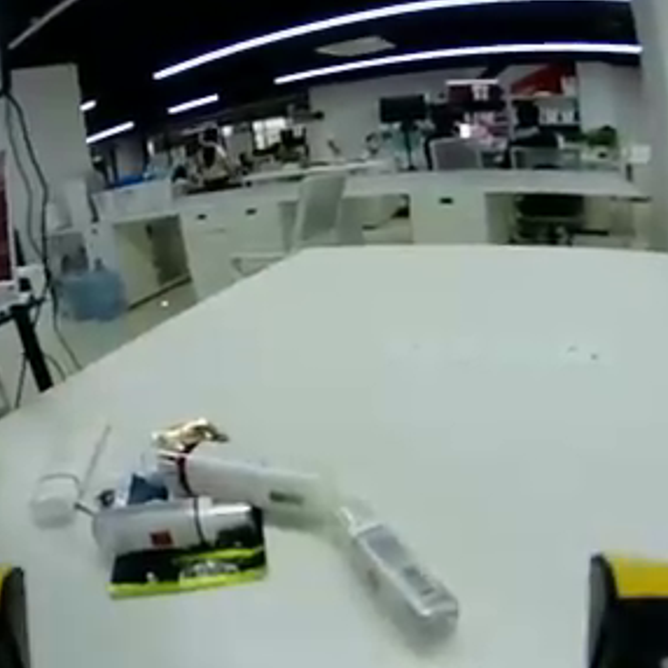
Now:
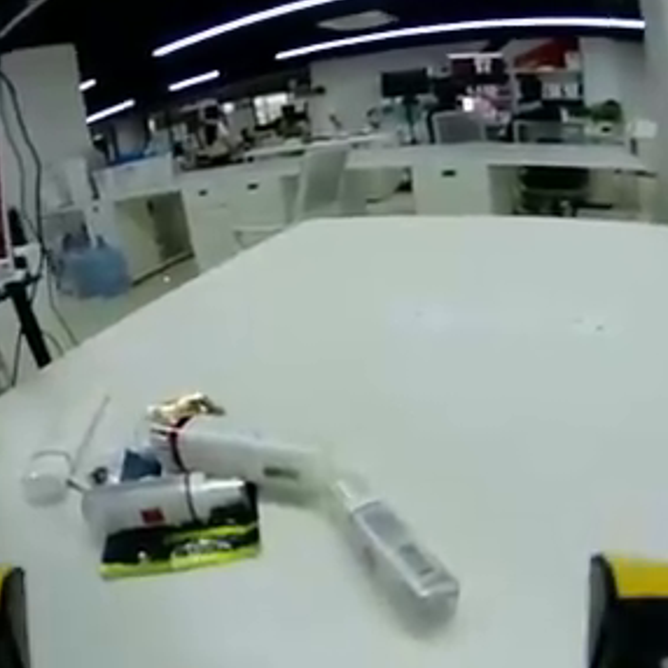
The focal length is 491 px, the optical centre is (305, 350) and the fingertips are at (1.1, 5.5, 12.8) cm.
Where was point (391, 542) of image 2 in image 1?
[394, 564]
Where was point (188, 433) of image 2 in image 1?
[194, 459]
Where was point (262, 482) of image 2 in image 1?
[268, 507]
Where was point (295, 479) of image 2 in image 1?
[299, 505]
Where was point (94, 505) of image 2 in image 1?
[104, 527]
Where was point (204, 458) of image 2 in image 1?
[211, 484]
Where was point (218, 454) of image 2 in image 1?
[225, 480]
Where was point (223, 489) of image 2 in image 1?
[229, 513]
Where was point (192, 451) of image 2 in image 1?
[199, 477]
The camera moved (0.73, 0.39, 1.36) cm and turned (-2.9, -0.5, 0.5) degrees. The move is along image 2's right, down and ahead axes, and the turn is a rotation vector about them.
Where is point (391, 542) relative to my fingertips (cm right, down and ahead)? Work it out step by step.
Match in image 1: (394, 564)
Lens distortion: too large to triangulate
Estimated depth ≈ 25.7 cm
Right of the camera ≈ 4.8 cm
Down from the camera ≈ 10.7 cm
Offset = (right, down, depth) - fingertips = (4.8, 10.7, 25.7) - (1.1, 5.5, 12.8) = (3.7, 5.2, 12.9) cm
Would the fingertips close on that exact spot? no
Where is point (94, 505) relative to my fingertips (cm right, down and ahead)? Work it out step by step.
Match in image 1: (104, 527)
Lens distortion: noticeable, but triangulation still works here
Without the rotation = (104, 527) rotated by (2.9, 0.5, -0.5) degrees = (114, 501)
Parallax in x = 114 - 94 = 20 px
Pixels from centre = 114 - 305 = -191 px
Depth = (focal length * move right - pixels from centre * move ahead) / parallax = (491 * 0.73 - (-191) * 1.36) / 20 = (358.43 - (-259.76)) / 20 = 618.19 / 20 = 30.9 cm
Right of the camera ≈ -14.8 cm
Down from the camera ≈ 10.9 cm
Offset = (right, down, depth) - fingertips = (-14.8, 10.9, 30.9) - (1.1, 5.5, 12.8) = (-15.9, 5.4, 18.1) cm
Would the fingertips close on that exact spot? no
